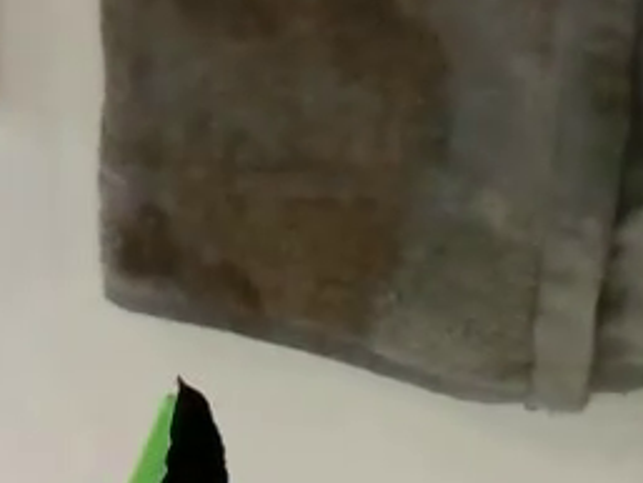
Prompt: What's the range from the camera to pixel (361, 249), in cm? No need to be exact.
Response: 24 cm

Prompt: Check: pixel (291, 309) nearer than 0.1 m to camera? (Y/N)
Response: N

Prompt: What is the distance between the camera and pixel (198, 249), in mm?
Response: 264 mm

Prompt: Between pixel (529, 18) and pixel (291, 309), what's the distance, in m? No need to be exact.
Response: 0.11 m

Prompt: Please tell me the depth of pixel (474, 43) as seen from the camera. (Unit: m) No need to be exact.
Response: 0.20 m

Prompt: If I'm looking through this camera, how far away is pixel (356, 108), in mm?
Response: 227 mm

